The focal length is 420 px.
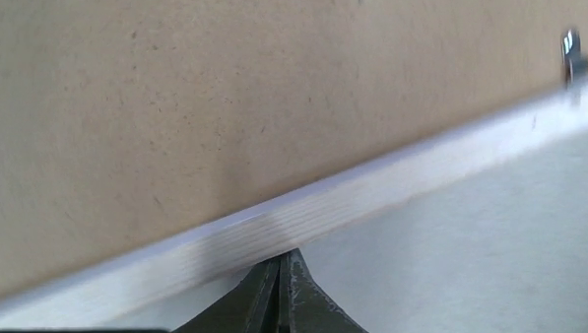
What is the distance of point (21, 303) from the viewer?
5.06 inches

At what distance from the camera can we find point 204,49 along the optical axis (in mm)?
123

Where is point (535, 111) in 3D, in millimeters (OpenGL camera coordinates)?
(93, 21, -161)

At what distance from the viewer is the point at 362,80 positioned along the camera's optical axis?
139 millimetres

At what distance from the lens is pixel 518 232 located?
0.577ft

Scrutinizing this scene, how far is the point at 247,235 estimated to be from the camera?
0.465 feet

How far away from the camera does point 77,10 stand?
0.368 ft

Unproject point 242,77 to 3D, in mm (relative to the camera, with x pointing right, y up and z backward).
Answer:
(-15, 26, -128)

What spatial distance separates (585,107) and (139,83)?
167 millimetres

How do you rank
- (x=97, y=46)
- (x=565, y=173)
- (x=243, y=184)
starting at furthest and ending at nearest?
(x=565, y=173) → (x=243, y=184) → (x=97, y=46)

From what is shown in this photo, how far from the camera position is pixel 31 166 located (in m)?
0.119

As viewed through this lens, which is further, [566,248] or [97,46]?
[566,248]

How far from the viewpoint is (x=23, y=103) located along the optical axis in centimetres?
11.4

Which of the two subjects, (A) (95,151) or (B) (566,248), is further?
(B) (566,248)

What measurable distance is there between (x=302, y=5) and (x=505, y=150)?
96 millimetres

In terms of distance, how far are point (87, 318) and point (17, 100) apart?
0.228ft

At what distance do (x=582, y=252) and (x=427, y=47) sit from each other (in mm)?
127

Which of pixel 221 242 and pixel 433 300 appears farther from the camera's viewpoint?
pixel 433 300

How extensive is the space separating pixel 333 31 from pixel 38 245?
4.32 inches

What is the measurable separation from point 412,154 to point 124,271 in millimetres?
105

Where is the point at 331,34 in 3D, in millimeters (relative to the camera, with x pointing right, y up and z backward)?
(12, 40, -132)

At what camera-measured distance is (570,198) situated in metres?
0.178

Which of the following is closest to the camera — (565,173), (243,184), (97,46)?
(97,46)
